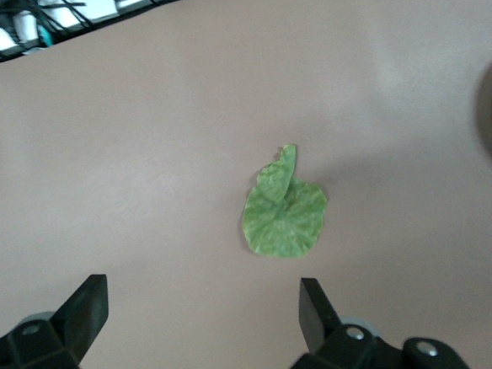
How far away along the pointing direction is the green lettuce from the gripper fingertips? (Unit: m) 0.266 m
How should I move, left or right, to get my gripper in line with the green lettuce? right
